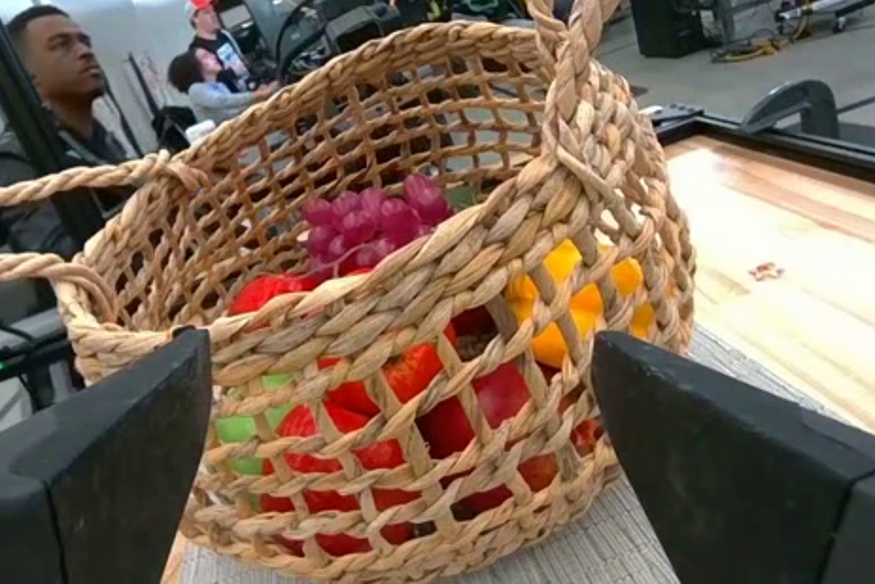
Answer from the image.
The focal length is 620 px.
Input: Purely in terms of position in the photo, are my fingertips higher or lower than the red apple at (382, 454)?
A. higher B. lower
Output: A
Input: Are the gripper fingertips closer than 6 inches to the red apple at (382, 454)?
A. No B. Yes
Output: B
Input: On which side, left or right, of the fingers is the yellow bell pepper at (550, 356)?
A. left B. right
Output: B
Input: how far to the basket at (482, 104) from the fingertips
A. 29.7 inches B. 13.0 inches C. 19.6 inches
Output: B
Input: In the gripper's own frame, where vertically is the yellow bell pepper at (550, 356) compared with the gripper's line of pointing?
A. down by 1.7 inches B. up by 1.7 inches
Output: A
